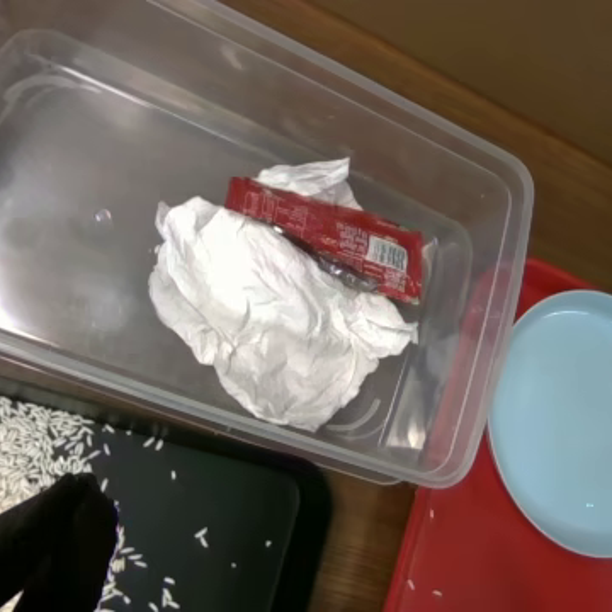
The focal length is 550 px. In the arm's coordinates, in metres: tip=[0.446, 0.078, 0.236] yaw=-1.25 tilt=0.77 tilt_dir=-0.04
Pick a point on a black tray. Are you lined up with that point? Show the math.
Black tray: pixel (247, 492)
Going straight down, the gripper lands at: (239, 466)
Gap right in the picture ~ 0.005 m
Gap up in the picture ~ -0.014 m
Picture right, in the arm's axes = (cos(yaw), sin(yaw)) = (cos(-1.25), sin(-1.25)) = (0.315, -0.949)
Picture up, in the arm's axes = (-sin(yaw), cos(yaw)) = (0.949, 0.315)
Move = gap right * picture right + gap up * picture up = 0.005 * (0.315, -0.949) + (-0.014) * (0.949, 0.315) = (-0.012, -0.009) m
Goal = tip + move = (0.446, 0.078) + (-0.012, -0.009) = (0.434, 0.069) m
Distance to move = sqrt((-0.012)**2 + (-0.009)**2) = 0.015 m
Lined up (within 0.02 m)? 0.015 < 0.02, so yes
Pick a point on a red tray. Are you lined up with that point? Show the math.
Red tray: pixel (481, 563)
Going straight down, the gripper lands at: (239, 466)
Gap right in the picture ~ 0.157 m
Gap up in the picture ~ -0.061 m
Picture right, in the arm's axes = (cos(yaw), sin(yaw)) = (cos(-1.25), sin(-1.25)) = (0.315, -0.949)
Picture up, in the arm's axes = (-sin(yaw), cos(yaw)) = (0.949, 0.315)
Move = gap right * picture right + gap up * picture up = 0.157 * (0.315, -0.949) + (-0.061) * (0.949, 0.315) = (-0.008, -0.168) m
Goal = tip + move = (0.446, 0.078) + (-0.008, -0.168) = (0.438, -0.090) m
Distance to move = sqrt((-0.008)**2 + (-0.168)**2) = 0.168 m
Lined up (within 0.02 m)? 0.168 >= 0.02, so no
